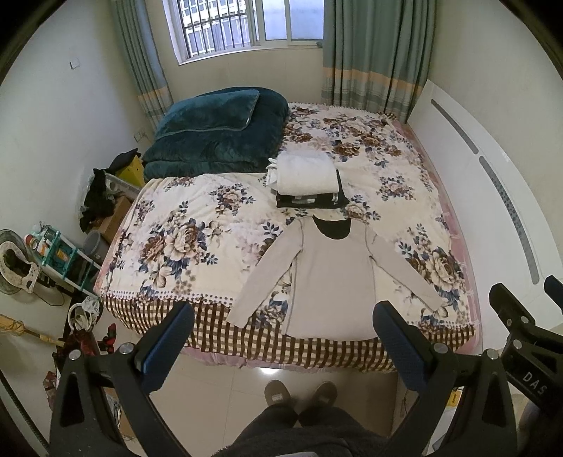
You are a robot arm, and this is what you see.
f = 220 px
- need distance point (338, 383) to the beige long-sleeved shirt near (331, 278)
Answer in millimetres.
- approx. 849 millimetres
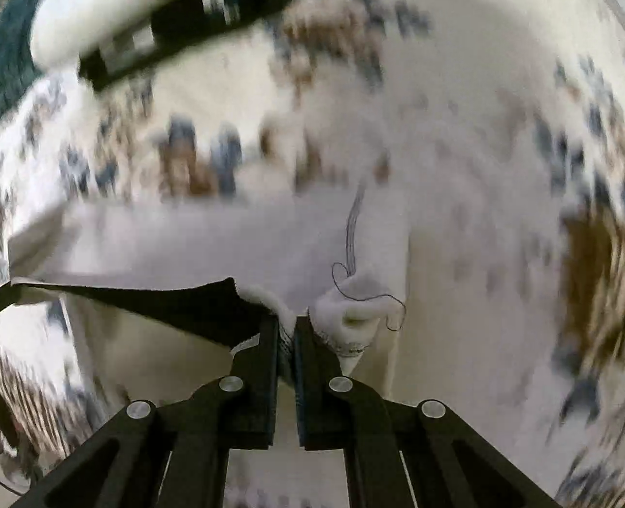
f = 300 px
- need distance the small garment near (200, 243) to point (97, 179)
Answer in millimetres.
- approx. 162 millimetres
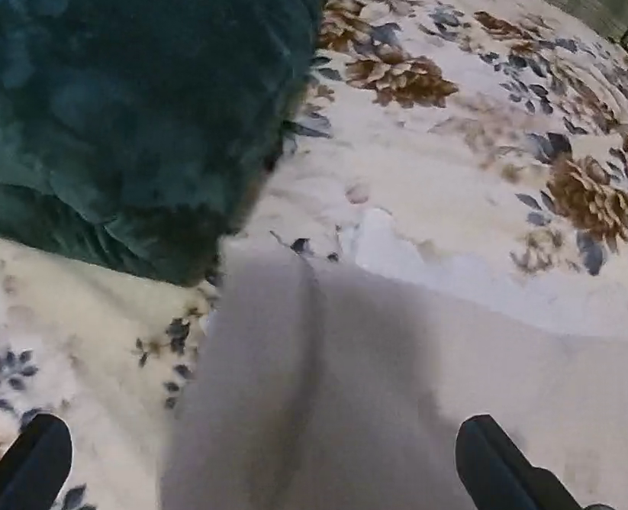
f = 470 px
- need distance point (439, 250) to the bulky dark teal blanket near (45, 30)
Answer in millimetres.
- approx. 371 millimetres
